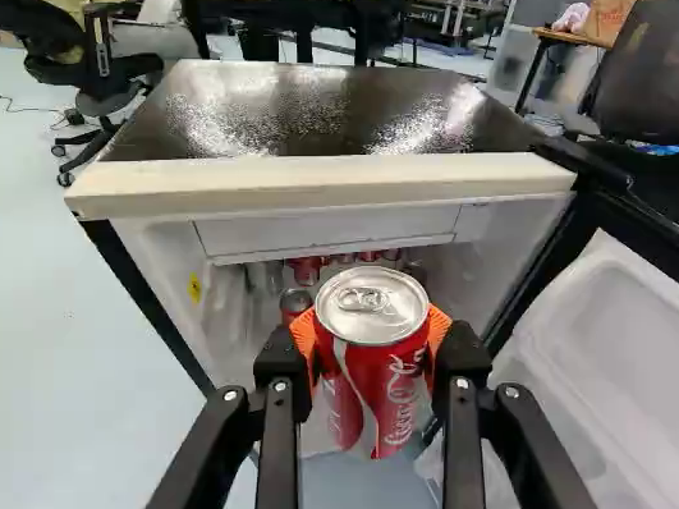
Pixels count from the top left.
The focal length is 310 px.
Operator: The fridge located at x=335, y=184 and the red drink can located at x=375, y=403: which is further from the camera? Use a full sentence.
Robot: Seen from the camera, of the fridge located at x=335, y=184 and the red drink can located at x=375, y=403 the further one is the fridge.
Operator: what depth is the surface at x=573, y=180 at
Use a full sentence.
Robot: The depth at the surface at x=573, y=180 is 28.2 cm.
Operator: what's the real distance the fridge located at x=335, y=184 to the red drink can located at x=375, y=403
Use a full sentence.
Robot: The distance from the fridge located at x=335, y=184 to the red drink can located at x=375, y=403 is 17.1 cm.
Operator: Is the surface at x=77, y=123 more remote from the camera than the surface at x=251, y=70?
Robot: Yes
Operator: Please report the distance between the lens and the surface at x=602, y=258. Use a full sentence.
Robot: From the viewpoint of this photo, the surface at x=602, y=258 is 25.9 cm away.
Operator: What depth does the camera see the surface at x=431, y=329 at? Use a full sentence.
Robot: The surface at x=431, y=329 lies at roughly 14.5 cm from the camera.
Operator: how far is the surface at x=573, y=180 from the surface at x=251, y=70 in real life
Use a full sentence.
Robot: From the surface at x=251, y=70 to the surface at x=573, y=180 it is 44.5 cm.
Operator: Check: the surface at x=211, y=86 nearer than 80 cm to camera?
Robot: Yes
